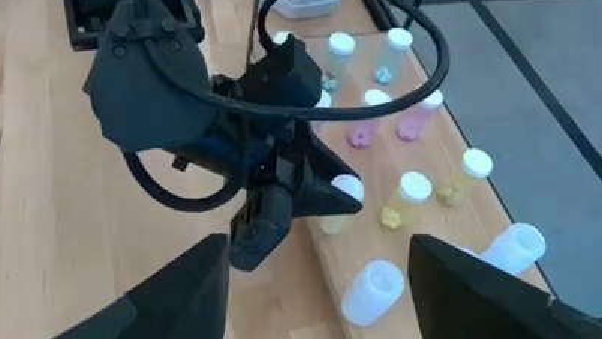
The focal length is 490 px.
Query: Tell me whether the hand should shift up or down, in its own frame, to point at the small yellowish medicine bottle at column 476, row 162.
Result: down
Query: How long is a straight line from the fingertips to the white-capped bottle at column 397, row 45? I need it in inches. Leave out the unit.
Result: 17.5
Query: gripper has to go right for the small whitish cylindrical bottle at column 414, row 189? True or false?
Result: True
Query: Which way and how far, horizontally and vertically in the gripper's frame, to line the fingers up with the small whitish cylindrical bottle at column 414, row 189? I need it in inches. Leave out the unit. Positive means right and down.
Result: (4.3, 3.9)
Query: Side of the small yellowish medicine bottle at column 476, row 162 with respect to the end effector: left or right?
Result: right
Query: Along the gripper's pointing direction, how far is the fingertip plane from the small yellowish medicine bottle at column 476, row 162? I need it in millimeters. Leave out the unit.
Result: 306
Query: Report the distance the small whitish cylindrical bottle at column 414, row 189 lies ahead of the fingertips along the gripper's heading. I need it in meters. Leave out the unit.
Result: 0.272
